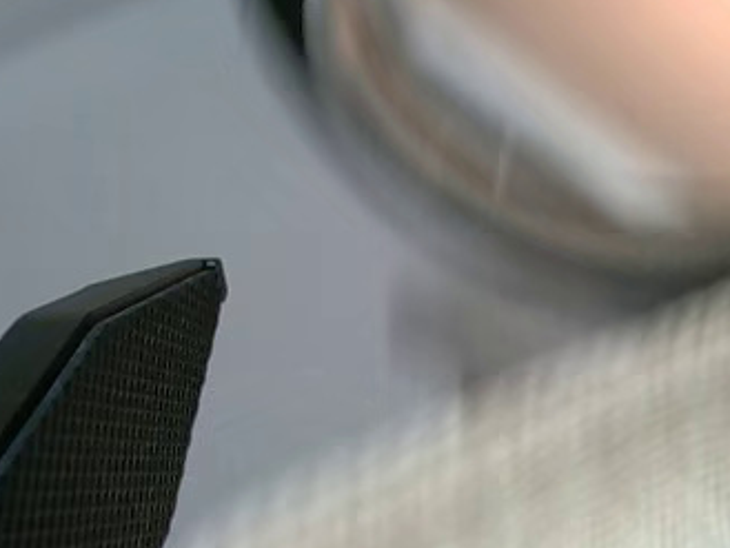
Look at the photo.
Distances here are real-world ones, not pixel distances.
Measured point to point, the spot at pixel (360, 56) and the spot at pixel (23, 540) are 13.1 inches apart.
Comparing the spot at pixel (23, 540) and the spot at pixel (151, 469), the smaller distance from the camera belongs to the spot at pixel (23, 540).
Along the camera's viewing axis, the spot at pixel (360, 56) is 15.2 inches out.
The range from the camera to the spot at pixel (7, 533) is 2.9 inches.
